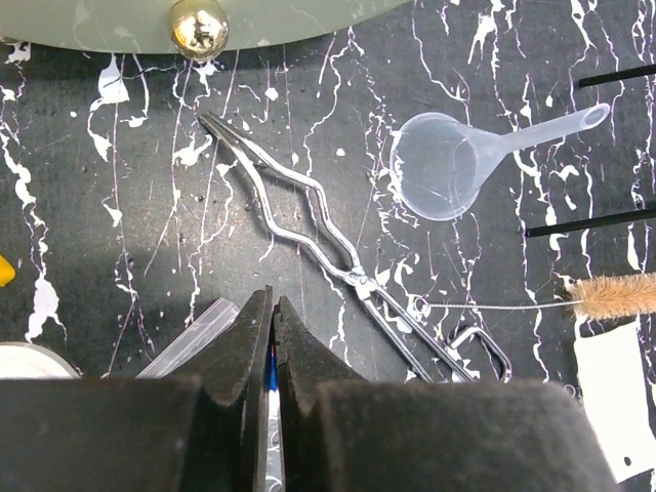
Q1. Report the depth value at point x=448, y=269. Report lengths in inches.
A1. The depth is 11 in.

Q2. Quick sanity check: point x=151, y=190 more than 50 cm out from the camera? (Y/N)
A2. N

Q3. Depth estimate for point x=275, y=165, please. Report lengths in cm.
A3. 22 cm.

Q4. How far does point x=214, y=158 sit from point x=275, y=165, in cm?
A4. Estimated: 3 cm.

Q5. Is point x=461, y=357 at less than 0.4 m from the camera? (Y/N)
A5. Y

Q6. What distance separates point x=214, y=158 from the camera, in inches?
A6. 9 in or so.

